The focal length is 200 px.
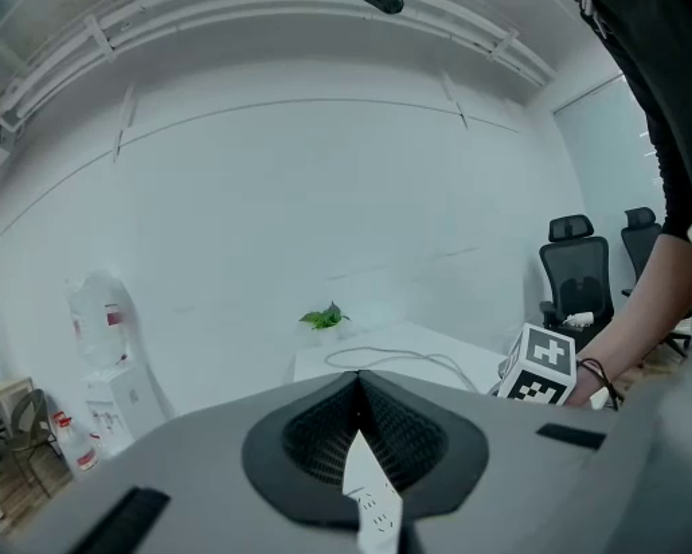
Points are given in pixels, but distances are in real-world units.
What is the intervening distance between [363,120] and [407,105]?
0.41 meters

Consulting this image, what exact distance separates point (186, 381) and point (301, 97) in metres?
1.77

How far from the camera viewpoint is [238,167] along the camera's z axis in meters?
0.93

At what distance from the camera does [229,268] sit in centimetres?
92.3

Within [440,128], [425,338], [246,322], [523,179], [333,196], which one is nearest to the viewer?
[425,338]

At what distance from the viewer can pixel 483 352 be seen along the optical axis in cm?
53.8

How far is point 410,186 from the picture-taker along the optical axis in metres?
1.13

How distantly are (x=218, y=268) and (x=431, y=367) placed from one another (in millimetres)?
1009

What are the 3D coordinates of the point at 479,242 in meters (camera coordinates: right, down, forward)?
(0.910, -0.235, 1.227)

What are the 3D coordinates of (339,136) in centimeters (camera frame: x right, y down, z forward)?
(-4.3, -82.0, 104.4)

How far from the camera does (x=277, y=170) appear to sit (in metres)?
0.97

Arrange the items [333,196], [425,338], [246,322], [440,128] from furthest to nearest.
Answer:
1. [440,128]
2. [333,196]
3. [246,322]
4. [425,338]

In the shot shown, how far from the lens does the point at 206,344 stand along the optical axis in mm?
889

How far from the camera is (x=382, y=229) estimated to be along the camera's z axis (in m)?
1.08

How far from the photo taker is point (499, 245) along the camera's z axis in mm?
1271

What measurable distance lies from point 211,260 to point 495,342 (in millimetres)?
1884

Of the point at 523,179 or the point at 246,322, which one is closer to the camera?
the point at 246,322

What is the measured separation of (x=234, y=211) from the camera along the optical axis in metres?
0.93

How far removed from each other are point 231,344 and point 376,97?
1.75 m

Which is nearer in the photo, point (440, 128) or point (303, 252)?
point (303, 252)

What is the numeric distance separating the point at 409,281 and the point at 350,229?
440mm

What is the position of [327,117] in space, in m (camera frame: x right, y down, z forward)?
(-0.118, -0.957, 1.032)
